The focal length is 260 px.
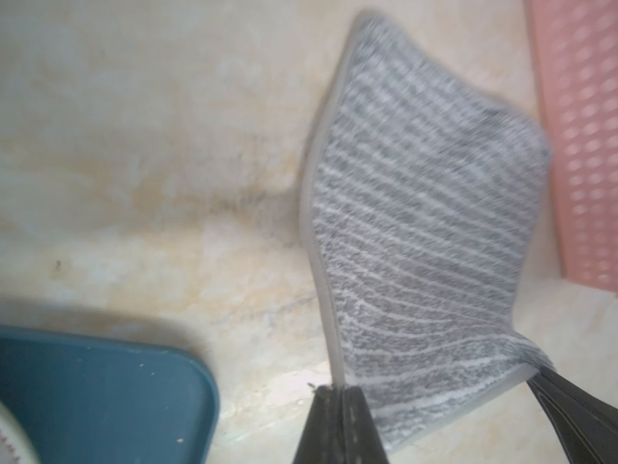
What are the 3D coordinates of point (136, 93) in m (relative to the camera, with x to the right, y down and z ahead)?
(-0.087, -0.066, 0.141)

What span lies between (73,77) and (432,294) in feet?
0.803

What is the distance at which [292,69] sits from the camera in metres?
0.165

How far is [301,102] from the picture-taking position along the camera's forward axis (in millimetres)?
168

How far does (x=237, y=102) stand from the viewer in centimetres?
15.7

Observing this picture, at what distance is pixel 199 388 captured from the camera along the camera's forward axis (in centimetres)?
15.7

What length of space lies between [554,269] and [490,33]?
23.9 cm

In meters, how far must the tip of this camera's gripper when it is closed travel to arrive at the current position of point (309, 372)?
0.099

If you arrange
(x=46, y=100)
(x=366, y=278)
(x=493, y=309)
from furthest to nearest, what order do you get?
(x=493, y=309) → (x=366, y=278) → (x=46, y=100)

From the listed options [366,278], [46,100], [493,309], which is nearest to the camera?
[46,100]

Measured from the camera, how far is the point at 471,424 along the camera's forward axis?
246 mm

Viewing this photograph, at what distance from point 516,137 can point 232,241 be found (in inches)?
9.88

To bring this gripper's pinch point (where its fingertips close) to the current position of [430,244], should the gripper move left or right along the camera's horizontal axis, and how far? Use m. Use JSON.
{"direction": "right", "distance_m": 0.086}

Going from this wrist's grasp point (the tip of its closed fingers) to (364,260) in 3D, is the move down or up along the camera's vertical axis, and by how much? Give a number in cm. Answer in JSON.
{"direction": "up", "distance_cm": 3.4}

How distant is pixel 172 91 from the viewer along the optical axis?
0.146 m

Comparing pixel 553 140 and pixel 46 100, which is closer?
pixel 46 100

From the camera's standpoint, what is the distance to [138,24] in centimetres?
13.9

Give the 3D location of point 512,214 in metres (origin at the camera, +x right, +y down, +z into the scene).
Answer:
(0.189, -0.015, 0.228)

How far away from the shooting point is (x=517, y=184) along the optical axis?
226 millimetres

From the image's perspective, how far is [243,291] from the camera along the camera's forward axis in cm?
16.4

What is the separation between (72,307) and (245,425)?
0.118 metres

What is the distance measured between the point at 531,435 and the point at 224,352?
38.0 centimetres

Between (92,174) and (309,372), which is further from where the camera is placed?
(309,372)

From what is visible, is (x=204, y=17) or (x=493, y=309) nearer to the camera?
(x=204, y=17)

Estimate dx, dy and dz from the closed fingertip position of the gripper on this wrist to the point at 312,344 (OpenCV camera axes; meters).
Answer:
(-0.004, 0.021, 0.088)

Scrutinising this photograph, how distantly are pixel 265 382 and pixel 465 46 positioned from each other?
28.4 centimetres

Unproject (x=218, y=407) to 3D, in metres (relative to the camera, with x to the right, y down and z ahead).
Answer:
(-0.054, 0.099, 0.157)
